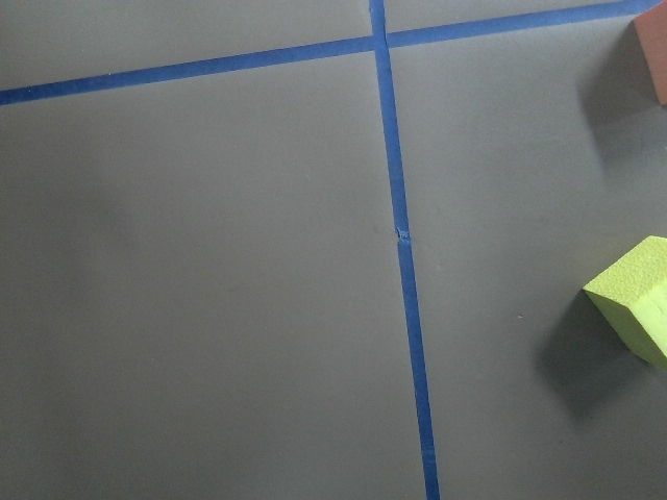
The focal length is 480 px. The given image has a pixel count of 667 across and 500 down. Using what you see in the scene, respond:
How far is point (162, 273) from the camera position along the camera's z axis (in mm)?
350

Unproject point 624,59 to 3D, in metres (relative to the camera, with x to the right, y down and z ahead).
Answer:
(0.197, -0.131, 0.327)

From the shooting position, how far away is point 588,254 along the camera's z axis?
1.128 ft

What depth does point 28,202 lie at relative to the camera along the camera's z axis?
346mm

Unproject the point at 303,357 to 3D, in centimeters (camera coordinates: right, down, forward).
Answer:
(-2.2, 7.7, 35.6)

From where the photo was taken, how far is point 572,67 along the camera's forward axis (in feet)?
1.077

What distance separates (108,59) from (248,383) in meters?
0.249

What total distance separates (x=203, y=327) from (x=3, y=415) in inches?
6.71

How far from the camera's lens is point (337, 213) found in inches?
13.50

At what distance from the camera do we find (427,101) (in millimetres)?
333

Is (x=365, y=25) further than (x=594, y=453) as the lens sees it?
No

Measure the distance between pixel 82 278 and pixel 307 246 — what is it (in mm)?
165

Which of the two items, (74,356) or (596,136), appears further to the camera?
(74,356)

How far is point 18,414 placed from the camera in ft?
1.199

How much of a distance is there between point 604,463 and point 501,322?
13.6cm

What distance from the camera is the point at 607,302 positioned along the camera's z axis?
1.054 ft

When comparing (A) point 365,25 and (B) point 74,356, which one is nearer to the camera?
(A) point 365,25

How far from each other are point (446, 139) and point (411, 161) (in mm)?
29

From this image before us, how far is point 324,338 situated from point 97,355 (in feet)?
0.554

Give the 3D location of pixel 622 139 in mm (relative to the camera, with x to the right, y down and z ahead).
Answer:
(199, -79, 334)

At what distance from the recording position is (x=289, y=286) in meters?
0.350
